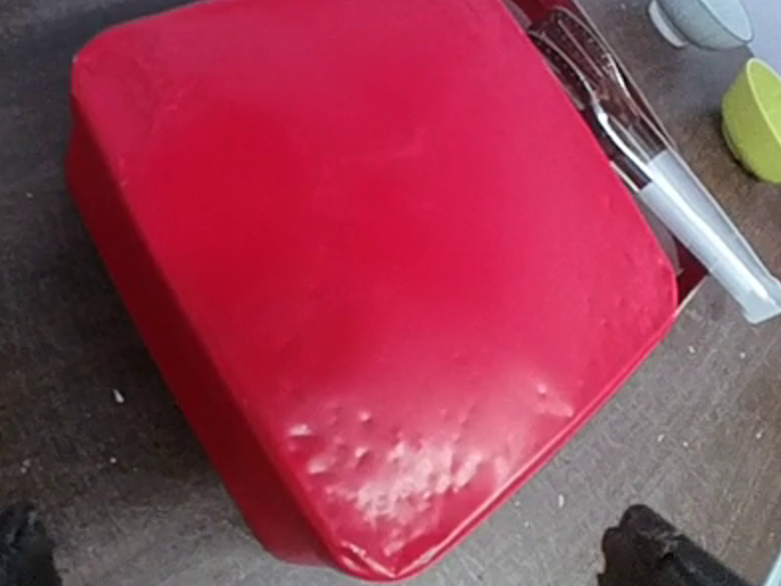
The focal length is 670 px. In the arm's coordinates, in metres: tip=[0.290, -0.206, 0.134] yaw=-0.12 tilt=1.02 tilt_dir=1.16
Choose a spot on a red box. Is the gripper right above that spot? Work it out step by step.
Red box: at (388, 267)
Spot straight below the gripper: (163, 551)
Error right in the image ≈ 0.044 m
Error up in the image ≈ 0.082 m
Image right, in the arm's axes = (cos(yaw), sin(yaw)) = (cos(-0.12), sin(-0.12)) = (0.993, -0.120)
Image up, in the arm's axes = (-sin(yaw), cos(yaw)) = (0.120, 0.993)
Move = error right · image right + error up · image up = 0.044 · (0.993, -0.120) + 0.082 · (0.120, 0.993) = (0.054, 0.076) m
Goal = tip + move = (0.290, -0.206) + (0.054, 0.076) = (0.344, -0.130) m
Distance to move = √(0.054² + 0.076²) = 0.093 m
Lined up (within 0.02 m)? 0.093 ≥ 0.02, so no
